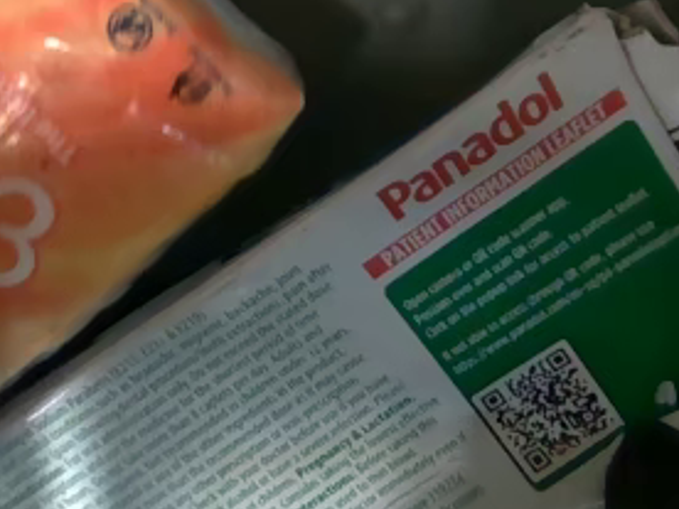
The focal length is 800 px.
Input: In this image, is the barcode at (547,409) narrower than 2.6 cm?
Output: Yes.
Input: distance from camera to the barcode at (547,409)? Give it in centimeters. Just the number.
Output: 9
